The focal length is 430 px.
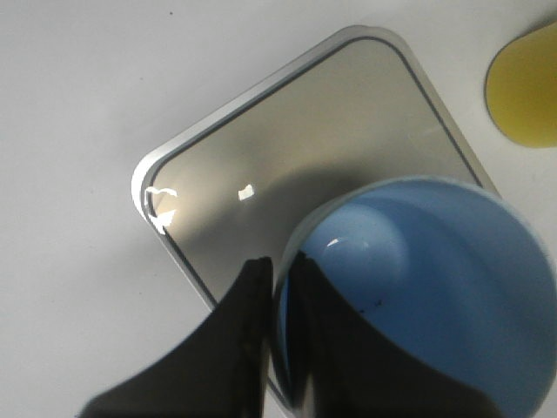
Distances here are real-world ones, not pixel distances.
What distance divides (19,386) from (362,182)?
189 mm

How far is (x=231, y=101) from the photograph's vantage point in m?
0.20

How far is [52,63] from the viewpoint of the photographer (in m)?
0.20

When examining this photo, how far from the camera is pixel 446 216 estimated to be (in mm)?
159

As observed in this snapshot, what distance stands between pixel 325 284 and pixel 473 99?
0.18m

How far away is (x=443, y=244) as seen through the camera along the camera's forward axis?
16.6 cm

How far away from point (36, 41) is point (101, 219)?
0.292ft

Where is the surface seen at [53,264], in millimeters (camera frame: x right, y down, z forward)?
(-108, 36, 206)

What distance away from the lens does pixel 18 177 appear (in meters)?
0.20

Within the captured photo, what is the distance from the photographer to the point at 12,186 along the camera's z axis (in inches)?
7.96

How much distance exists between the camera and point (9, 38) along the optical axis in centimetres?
20.0

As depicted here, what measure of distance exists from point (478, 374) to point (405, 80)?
122 millimetres

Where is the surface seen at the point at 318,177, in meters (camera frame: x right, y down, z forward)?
(0.018, -0.006, 0.190)

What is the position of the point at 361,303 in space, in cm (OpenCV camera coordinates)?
(3.7, 5.1, 19.0)

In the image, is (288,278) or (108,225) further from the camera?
(108,225)

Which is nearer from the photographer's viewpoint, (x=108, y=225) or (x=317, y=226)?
(x=317, y=226)

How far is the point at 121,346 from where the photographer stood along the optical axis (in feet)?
0.70

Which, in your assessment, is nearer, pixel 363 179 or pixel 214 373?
pixel 214 373

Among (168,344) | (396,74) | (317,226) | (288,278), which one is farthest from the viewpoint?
(168,344)

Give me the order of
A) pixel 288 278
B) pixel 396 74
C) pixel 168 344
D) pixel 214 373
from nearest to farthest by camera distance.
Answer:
1. pixel 214 373
2. pixel 288 278
3. pixel 396 74
4. pixel 168 344

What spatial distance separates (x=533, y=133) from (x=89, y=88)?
0.725ft

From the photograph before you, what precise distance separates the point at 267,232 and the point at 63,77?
123 mm

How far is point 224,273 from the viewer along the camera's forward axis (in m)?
0.19
